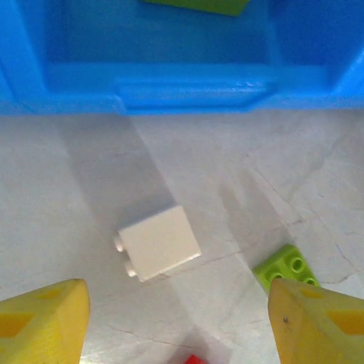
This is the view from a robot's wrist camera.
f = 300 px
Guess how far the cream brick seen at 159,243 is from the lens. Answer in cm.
It's 16.7 cm away.

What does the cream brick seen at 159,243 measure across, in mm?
Somewhere near 39 mm.

